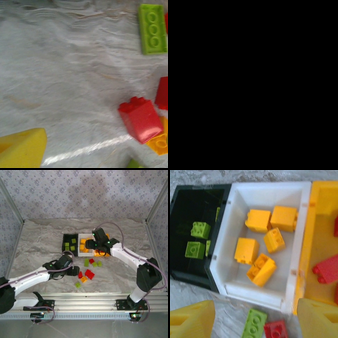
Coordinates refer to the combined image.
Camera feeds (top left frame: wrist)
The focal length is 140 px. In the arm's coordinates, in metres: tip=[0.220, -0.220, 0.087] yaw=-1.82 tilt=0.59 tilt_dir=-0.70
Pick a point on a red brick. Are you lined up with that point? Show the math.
Red brick: pixel (140, 119)
Going straight down, the gripper lands at: (89, 118)
Gap right in the image ≈ 0.050 m
Gap up in the image ≈ 0.002 m
Image right, in the arm's axes = (cos(yaw), sin(yaw)) = (cos(-1.82), sin(-1.82)) = (-0.247, -0.969)
Image up, in the arm's axes = (-sin(yaw), cos(yaw)) = (0.969, -0.247)
Move = gap right × image right + gap up × image up = 0.050 × (-0.247, -0.969) + 0.002 × (0.969, -0.247) = (-0.010, -0.049) m
Target = tip + move = (0.220, -0.220) + (-0.010, -0.049) = (0.210, -0.269) m
Length of the move = √((-0.010)² + (-0.049)²) = 0.050 m
Lined up (within 0.02 m)? 0.050 ≥ 0.02, so no
